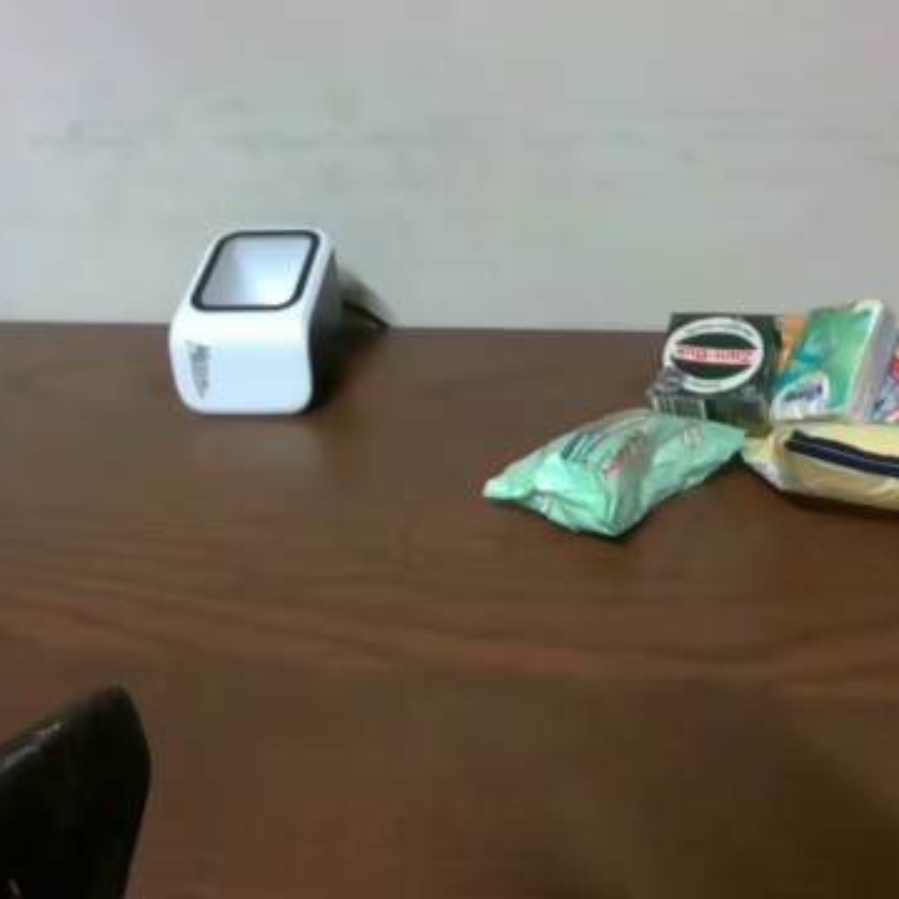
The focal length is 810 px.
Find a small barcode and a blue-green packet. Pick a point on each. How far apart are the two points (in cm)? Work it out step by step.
Small barcode: pixel (685, 408), depth ≈ 44.1 cm
Blue-green packet: pixel (640, 453), depth ≈ 41.0 cm
Gap in the image plane ≈ 3.7 cm
Depth gap = 44.1 - 41.0 = 3.1 cm
Straight-line distance = √(gap in the image plane² + depth gap²) = √(3.7² + 3.1²) = 4.8 cm
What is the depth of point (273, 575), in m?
0.381
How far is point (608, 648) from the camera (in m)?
0.335
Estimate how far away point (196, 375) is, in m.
0.500
